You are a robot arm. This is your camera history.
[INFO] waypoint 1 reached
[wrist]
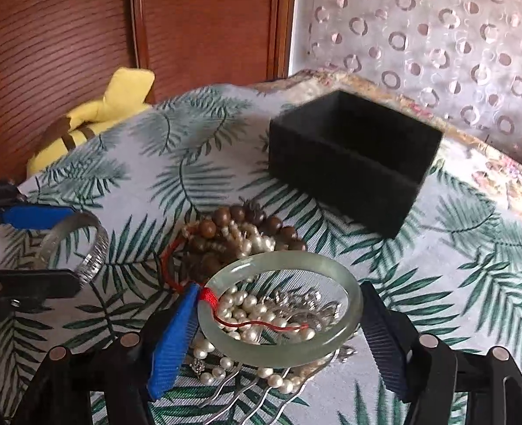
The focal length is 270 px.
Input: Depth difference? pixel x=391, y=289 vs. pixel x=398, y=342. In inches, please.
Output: I'd say 4 inches.
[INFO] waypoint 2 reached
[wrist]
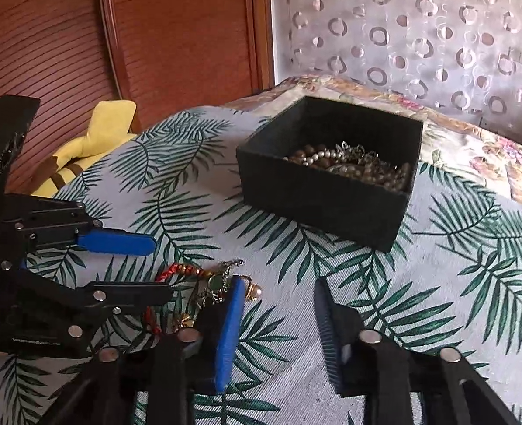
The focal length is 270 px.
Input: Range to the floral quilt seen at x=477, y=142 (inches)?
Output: Depth: 33 inches.
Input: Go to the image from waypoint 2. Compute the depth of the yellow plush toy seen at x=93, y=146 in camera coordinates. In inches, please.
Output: Roughly 21 inches.
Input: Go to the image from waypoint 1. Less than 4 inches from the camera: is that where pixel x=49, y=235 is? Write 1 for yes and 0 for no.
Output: 0
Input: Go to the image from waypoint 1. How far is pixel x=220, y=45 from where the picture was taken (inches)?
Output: Maybe 38 inches.
